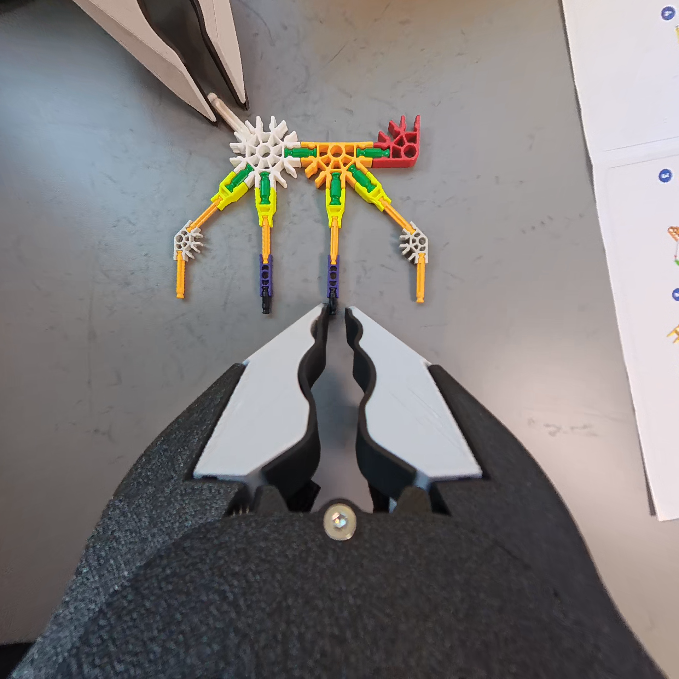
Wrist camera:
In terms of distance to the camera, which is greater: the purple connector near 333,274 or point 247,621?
purple connector near 333,274
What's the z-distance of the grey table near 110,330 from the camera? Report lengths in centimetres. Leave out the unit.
15.9
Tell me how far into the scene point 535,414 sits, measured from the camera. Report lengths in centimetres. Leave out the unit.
15.2
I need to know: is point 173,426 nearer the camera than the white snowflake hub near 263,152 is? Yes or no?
Yes.
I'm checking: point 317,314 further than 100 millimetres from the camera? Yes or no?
Yes.
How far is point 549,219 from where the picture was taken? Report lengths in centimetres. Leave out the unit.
15.1
